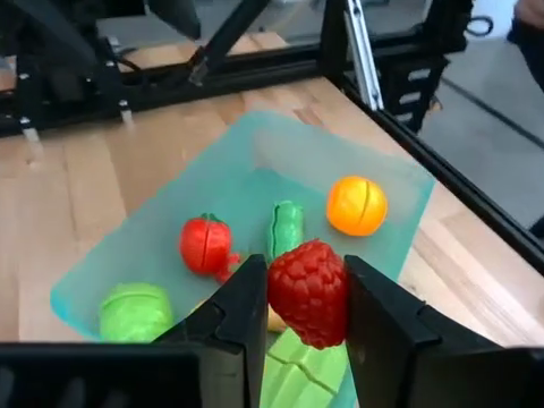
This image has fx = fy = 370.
The distance from the camera to the tomato at [206, 245] is 286 mm.
distance from the surface at [464, 193] to the green pod at [286, 222] is roughly 212 mm
Relative to the camera, the surface at [443, 179] sits at a depth of 416 mm.
The direct distance between the bumpy red berry at [306, 288] and the tomato at [206, 245] works out to 204 mm.
Weighing the green pod at [286, 222] against the bumpy red berry at [306, 288] for camera distance, the nearer is the bumpy red berry.
The distance from the camera to the surface at [143, 234] is 278 mm.
Looking through the camera, the orange fruit at [357, 204] is about 316 mm away.
The depth of the surface at [464, 193] exceeds that of the surface at [468, 302] by 91 mm.
